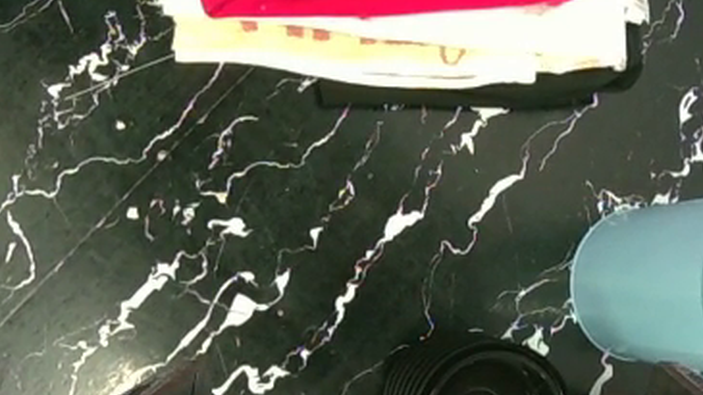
Prompt: Could you check whether the teal cup is right or left of the gripper in this image?
Response: right

Prompt: i'm wondering: would 5 inches forward take the fingertips past the teal cup?
Response: nope

